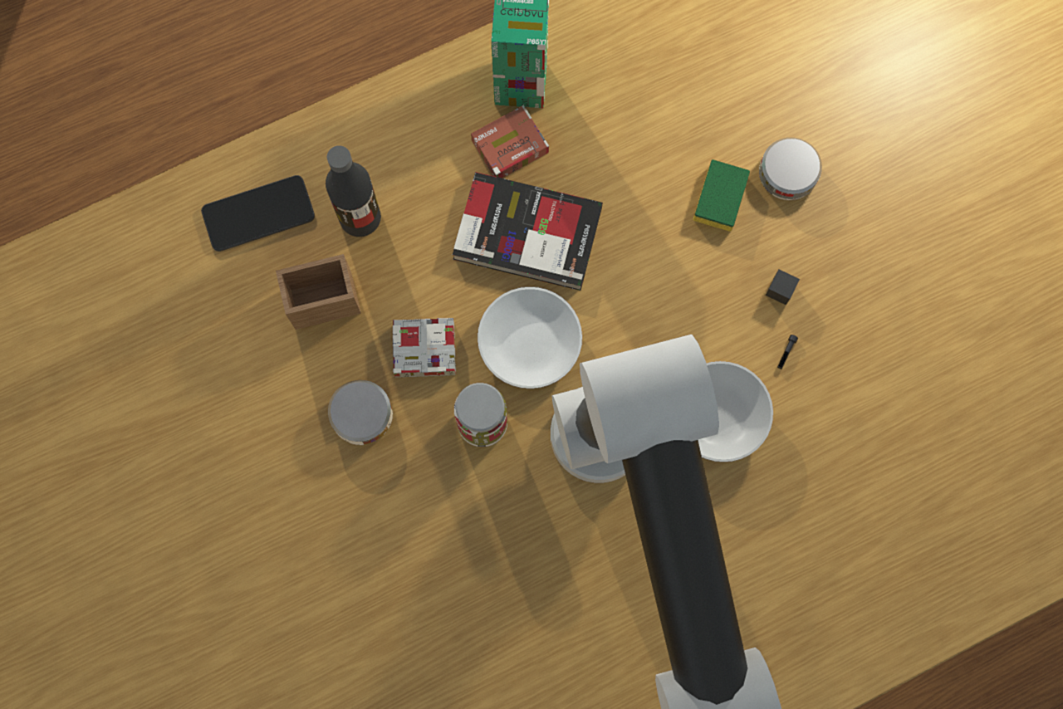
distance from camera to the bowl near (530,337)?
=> 6.4ft
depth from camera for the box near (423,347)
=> 6.3ft
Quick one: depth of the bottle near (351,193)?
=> 6.0ft
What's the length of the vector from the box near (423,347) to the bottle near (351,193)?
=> 0.8ft
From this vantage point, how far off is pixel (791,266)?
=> 6.5ft
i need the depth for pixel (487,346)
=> 6.3ft
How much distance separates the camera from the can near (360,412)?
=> 6.2ft
